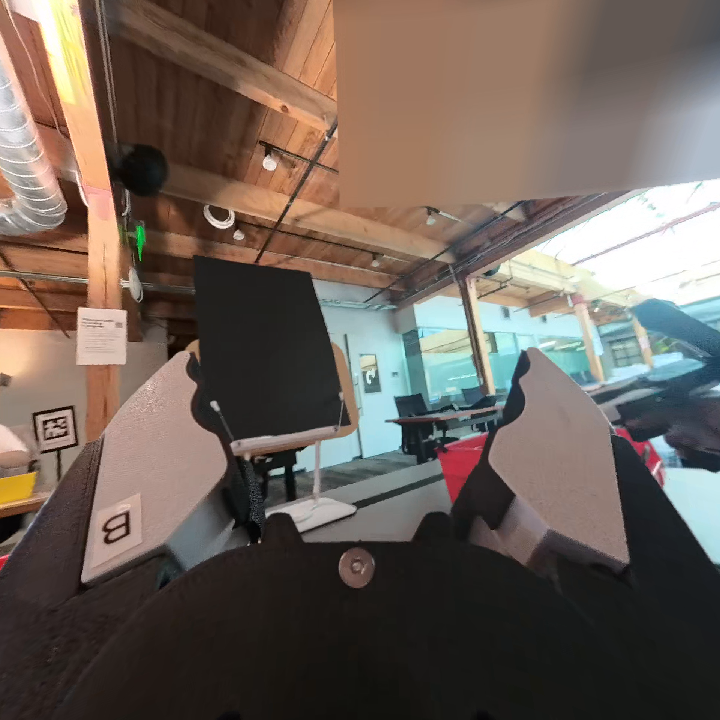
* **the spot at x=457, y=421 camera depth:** 2.753 metres
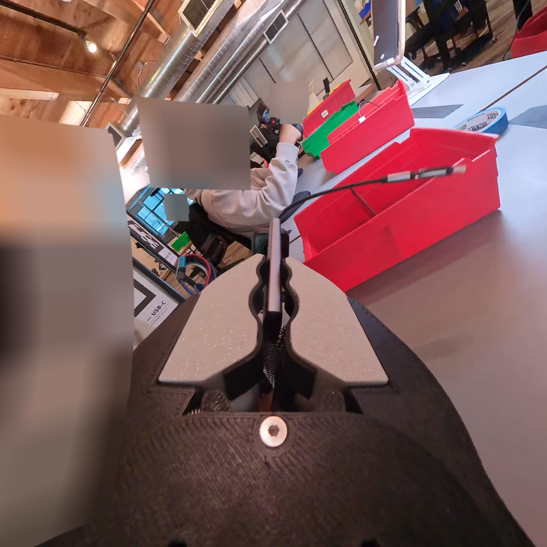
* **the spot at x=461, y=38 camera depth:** 2.923 metres
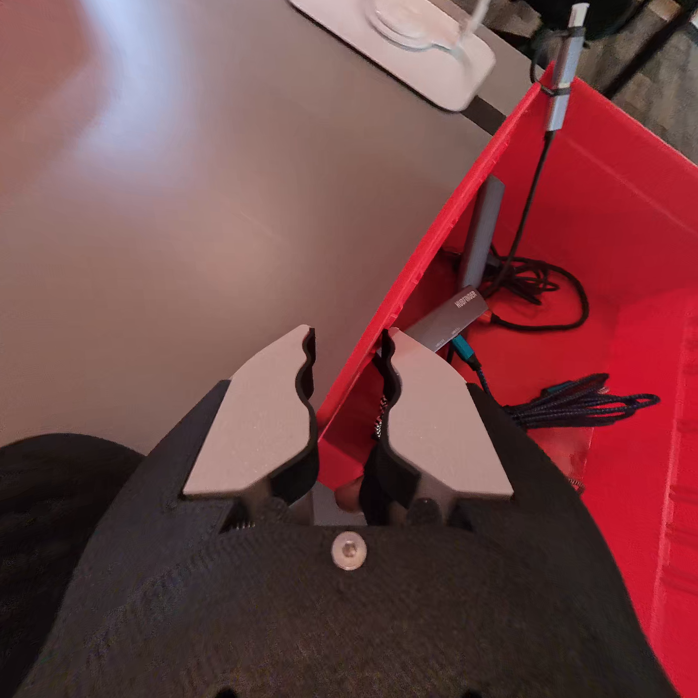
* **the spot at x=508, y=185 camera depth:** 0.243 metres
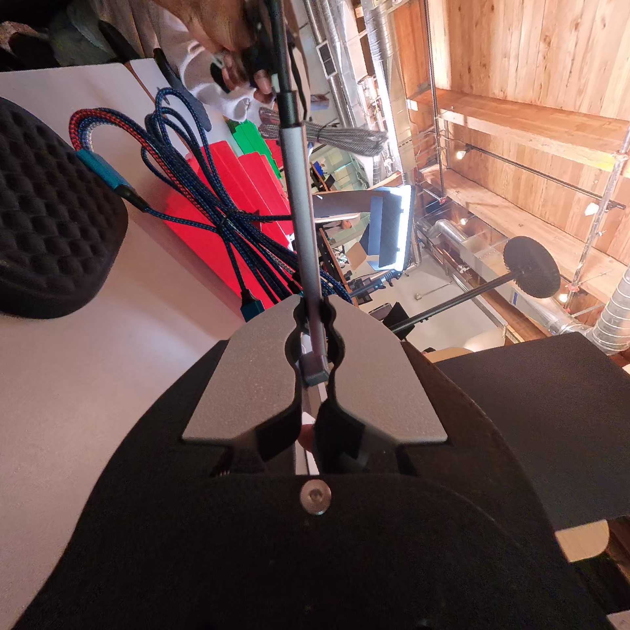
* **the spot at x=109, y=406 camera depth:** 0.197 metres
